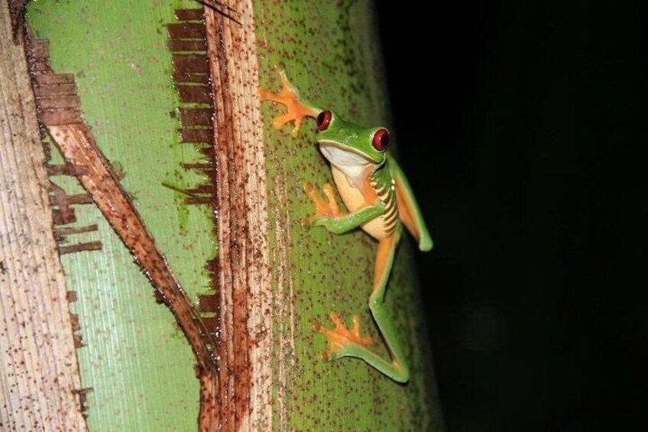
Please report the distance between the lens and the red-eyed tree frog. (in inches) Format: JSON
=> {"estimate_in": 11.5}
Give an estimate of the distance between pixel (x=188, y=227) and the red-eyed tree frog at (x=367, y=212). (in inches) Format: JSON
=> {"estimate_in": 3.2}
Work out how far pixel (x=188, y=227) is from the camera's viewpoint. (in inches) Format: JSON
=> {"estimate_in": 8.7}
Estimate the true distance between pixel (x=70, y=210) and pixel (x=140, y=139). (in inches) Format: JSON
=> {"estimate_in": 0.8}
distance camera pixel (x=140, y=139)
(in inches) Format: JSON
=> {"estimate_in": 8.6}
